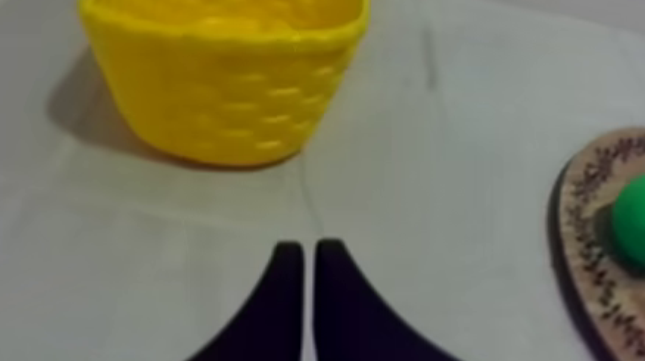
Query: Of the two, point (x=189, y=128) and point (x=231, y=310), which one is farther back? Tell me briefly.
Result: Point (x=189, y=128) is further.
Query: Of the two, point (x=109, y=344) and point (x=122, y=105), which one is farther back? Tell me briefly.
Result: Point (x=122, y=105) is further.
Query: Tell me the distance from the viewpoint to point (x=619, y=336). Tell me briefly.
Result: About 316 mm.
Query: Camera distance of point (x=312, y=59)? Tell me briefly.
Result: 334 mm.
